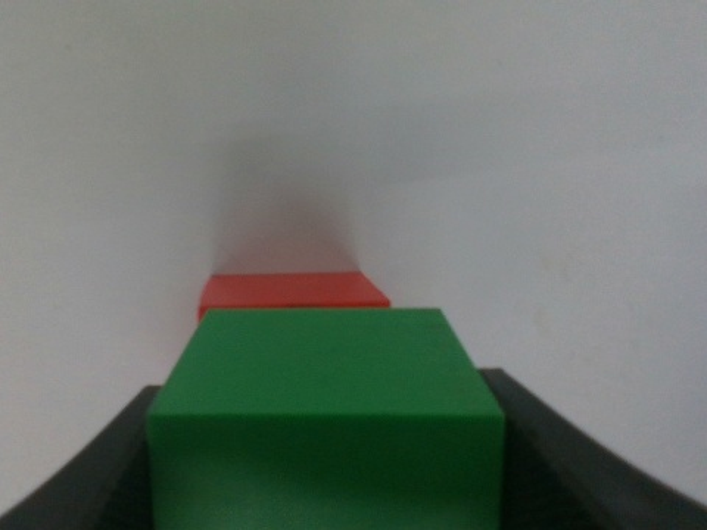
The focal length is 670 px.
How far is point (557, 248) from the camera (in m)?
0.221
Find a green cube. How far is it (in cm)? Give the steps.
Position in the image: (326, 420)
Edge pixels: (149, 419), (503, 419)
Size in pixels = 503 − 149 = 354 px
Actual size ≈ 5.3 cm
Depth = focal length × actual size ÷ size in pixels = 670 × 5.3 ÷ 354 = 10.0 cm
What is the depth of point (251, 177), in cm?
21.3
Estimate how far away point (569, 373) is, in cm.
22.7
